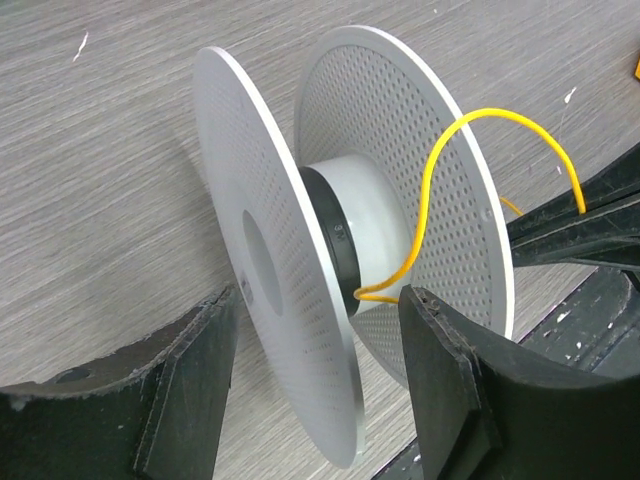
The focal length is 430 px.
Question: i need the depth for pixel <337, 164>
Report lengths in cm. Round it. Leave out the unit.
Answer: 20

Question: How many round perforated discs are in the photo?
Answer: There are two round perforated discs.

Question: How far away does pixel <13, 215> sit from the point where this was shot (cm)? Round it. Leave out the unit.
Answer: 28

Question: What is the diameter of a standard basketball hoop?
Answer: A standard basketball hoop is about 46 centimetres (18 inches) across.

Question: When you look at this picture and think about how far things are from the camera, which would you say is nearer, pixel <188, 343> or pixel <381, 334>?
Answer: pixel <188, 343>

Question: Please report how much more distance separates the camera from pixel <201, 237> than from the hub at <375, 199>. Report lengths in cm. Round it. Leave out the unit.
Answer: 12

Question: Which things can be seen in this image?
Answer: A pale perforated spool, a yellow strand, black gripper parts and a grey wood-grain surface.

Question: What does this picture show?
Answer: A pale spool with two perforated discs sits on a grey wood-grain surface, with a yellow strand running from its middle and black gripper parts around it.

